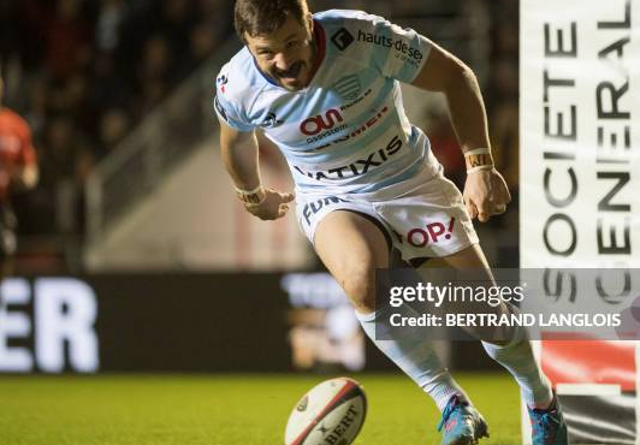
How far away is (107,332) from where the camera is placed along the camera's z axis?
79.0 ft

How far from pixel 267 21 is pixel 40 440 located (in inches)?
184

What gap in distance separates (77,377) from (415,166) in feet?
42.5

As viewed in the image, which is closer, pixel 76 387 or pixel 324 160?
pixel 324 160

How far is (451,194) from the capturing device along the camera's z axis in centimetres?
1143

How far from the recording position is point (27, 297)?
23.8 metres

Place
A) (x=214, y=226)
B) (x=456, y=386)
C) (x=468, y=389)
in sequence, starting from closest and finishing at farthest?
(x=456, y=386)
(x=468, y=389)
(x=214, y=226)

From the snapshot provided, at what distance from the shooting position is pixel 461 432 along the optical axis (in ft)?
35.2

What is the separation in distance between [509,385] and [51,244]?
22.6 ft

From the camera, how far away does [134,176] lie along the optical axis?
29.0 metres

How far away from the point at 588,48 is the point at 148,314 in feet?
39.5

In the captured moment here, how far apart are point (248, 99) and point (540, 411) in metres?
1.69

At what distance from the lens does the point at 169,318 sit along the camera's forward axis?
24137mm

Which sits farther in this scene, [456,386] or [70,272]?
[70,272]

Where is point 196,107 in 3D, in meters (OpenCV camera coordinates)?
(-1.24, -1.16, 28.93)

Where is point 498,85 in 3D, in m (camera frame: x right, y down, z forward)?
(1.68, -1.28, 26.96)

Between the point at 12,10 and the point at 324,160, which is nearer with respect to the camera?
the point at 324,160

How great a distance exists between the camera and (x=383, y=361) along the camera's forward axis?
23.5 metres

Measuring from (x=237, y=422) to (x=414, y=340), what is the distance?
187 inches

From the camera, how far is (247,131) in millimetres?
11334

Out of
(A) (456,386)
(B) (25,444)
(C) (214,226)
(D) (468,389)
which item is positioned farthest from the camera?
(C) (214,226)

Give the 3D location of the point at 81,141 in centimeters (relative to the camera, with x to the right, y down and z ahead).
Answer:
(-247, -84, 2969)

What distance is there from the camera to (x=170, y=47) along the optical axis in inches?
1223
